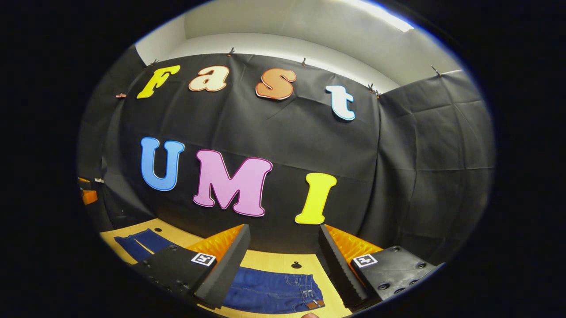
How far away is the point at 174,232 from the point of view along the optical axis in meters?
0.600

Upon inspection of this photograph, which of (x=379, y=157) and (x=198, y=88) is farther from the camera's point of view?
(x=379, y=157)

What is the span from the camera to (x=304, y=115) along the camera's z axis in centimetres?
70.1

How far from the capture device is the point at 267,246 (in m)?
0.693

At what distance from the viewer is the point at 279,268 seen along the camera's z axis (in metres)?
0.534

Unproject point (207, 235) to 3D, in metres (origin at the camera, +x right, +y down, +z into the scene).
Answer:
(-0.454, 0.492, 0.649)

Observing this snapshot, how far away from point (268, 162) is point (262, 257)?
0.624 m

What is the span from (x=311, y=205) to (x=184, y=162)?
679 millimetres

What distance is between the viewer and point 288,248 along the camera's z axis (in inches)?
27.74

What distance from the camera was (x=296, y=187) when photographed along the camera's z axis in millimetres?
653

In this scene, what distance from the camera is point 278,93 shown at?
69.4 cm

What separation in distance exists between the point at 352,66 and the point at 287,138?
158.3 cm

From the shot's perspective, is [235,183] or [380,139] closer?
[235,183]

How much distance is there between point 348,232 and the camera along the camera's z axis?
28.03 inches

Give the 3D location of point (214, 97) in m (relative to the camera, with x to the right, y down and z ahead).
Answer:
(-0.366, -0.392, 0.617)

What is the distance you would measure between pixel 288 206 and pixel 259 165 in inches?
10.28

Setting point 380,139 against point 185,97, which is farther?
point 380,139

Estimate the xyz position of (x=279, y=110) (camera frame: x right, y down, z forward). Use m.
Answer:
(-0.021, -0.307, 0.684)

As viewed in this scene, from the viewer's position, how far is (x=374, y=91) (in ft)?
2.711

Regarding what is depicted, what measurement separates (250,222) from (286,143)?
48.5cm

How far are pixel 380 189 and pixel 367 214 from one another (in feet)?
0.639
